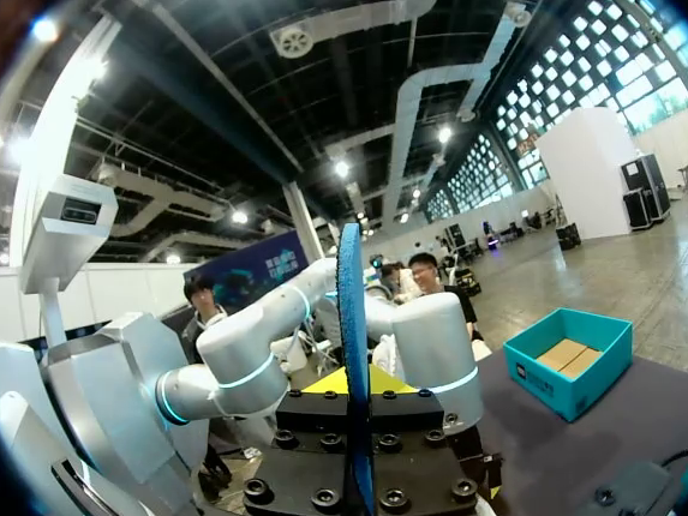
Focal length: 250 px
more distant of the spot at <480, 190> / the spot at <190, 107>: The spot at <480, 190>
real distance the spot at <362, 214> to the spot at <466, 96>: 4.49 m
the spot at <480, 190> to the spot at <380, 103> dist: 4.20 m
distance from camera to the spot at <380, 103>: 5.01 m
